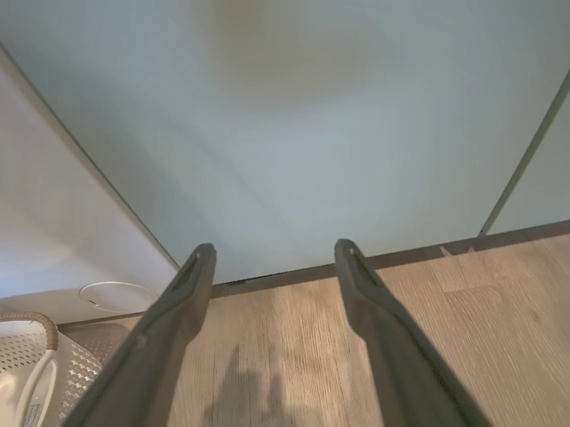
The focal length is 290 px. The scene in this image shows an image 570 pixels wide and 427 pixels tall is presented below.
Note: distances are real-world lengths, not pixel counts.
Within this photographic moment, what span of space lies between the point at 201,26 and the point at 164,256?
0.910 ft

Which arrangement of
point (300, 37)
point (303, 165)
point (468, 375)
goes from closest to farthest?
point (300, 37)
point (303, 165)
point (468, 375)

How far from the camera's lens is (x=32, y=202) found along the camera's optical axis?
267 millimetres

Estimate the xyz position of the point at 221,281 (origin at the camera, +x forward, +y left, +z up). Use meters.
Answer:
(0.427, 0.093, -0.102)

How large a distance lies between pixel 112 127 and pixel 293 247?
9.58 inches

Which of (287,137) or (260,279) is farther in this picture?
(260,279)

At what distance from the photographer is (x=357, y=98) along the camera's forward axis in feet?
0.75

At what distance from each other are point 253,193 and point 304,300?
26.1 centimetres

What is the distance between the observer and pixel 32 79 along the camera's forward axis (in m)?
0.19

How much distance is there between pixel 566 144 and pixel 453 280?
0.25 metres

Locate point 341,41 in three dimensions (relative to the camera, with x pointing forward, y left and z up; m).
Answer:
(0.196, -0.038, 0.117)

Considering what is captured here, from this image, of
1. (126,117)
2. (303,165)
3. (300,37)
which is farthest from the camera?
(303,165)

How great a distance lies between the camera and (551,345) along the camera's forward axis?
0.39 metres

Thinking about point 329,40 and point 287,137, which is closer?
point 329,40

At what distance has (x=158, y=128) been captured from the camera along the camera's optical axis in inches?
8.92

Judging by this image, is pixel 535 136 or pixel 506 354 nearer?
pixel 535 136

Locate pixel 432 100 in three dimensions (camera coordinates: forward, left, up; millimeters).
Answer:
(239, -121, 92)

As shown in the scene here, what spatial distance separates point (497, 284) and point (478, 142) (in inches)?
11.58

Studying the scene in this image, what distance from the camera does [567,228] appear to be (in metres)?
0.50

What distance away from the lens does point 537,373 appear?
374mm

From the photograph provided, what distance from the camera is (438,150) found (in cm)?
28.2

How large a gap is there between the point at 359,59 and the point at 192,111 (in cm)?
12.9

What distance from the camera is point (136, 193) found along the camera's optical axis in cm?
27.5
